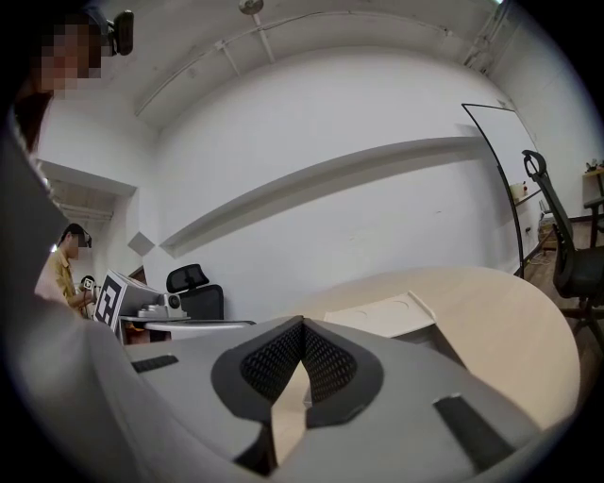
**Measure the surface at (184,225) to the lid at (383,317), straight line. Roughly is fine. Reply in plain English.**
The surface at (184,225) and the lid at (383,317) are 130 centimeters apart.

**Measure the surface at (381,173) to the surface at (181,282), straight line. Roughly is fine. Reply in plain English.**
The surface at (381,173) and the surface at (181,282) are 163 centimeters apart.

**Measure the surface at (271,167) to the surface at (430,277), straight line. Roughly is fine. Reply in plain English.**
The surface at (271,167) and the surface at (430,277) are 101 centimeters apart.

